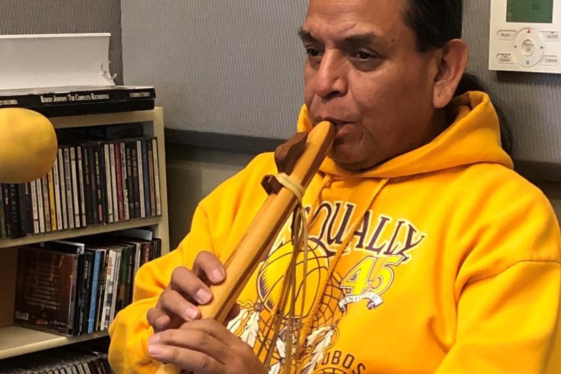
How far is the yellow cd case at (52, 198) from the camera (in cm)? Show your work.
Opposite edges: (51, 167), (53, 231)
Actual span ≈ 11.3 cm
Span in pixels = √((53 − 51)² + (231 − 167)²) = 64 px
Focal length ≈ 900 px
Distance from the camera = focal length × actual span / span in pixels = 900 × 11.3 / 64 = 158.9 cm
